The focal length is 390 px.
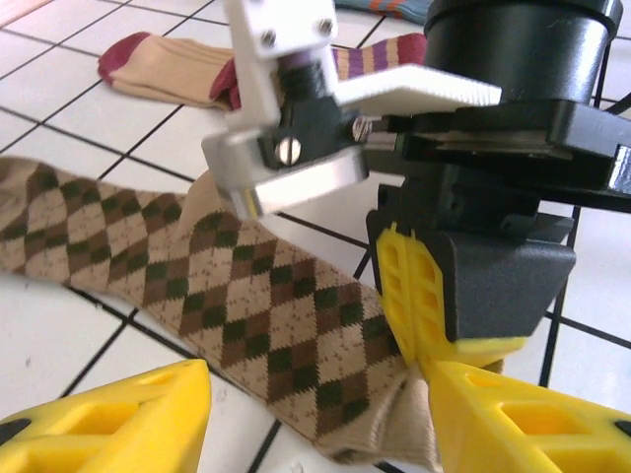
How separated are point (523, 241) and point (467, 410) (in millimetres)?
79

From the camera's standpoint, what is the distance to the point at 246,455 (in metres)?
0.17

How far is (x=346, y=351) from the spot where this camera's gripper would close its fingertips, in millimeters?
95

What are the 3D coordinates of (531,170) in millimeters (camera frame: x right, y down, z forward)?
(67, -21, 119)

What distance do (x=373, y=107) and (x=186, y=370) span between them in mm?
87

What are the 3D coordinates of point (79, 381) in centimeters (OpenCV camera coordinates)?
(-11.7, 7.1, 19.2)

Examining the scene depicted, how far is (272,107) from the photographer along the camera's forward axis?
9.1cm

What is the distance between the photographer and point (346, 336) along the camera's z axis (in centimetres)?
19.0

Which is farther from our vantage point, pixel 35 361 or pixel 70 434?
pixel 35 361

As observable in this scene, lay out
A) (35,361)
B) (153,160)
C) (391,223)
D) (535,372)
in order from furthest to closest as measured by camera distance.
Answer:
(153,160) > (35,361) > (535,372) > (391,223)

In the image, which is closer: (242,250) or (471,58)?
(471,58)

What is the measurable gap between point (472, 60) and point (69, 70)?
0.40 meters

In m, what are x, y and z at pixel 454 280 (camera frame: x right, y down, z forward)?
(0.043, 0.013, 0.120)

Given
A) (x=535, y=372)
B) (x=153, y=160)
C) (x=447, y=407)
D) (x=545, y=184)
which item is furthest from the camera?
(x=153, y=160)

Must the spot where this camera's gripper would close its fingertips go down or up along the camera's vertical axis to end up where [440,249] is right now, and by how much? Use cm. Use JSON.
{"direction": "up", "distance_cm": 3.1}

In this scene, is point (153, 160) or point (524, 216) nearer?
point (524, 216)

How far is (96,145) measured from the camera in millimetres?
304

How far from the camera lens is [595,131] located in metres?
0.09

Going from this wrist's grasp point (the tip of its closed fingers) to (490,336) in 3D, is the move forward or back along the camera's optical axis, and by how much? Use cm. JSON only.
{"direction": "forward", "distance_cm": 3.8}

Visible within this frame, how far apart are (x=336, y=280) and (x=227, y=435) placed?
92mm

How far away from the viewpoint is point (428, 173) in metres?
0.12

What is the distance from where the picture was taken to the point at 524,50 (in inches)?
4.47

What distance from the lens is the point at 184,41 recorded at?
36.3 centimetres

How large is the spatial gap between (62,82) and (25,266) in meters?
0.22

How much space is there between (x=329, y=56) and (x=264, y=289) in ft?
0.48

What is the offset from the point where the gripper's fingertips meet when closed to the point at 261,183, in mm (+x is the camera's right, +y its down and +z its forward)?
(-14, -47, 1)

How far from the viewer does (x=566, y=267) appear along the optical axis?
0.14 meters
